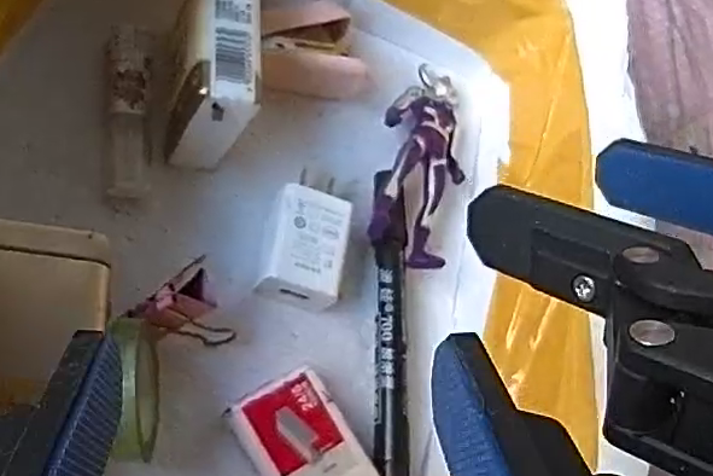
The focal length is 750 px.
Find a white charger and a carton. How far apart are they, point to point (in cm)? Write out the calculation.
White charger: at (305, 243), depth: about 28.3 cm
Carton: at (221, 63), depth: about 27.0 cm
Gap in the image plane: about 7.4 cm
Depth gap = 28.3 - 27.0 = 1.3 cm
Distance = sqrt(gap in the image plane^2 + depth gap^2) = sqrt(7.4^2 + 1.3^2) = 7.5 cm
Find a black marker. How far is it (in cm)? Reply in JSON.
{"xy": [387, 358], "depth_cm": 28.0}
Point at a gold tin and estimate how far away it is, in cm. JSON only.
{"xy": [31, 305], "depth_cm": 21.2}
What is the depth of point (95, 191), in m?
0.29
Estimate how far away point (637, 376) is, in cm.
8.8
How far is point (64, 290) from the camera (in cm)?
21.7
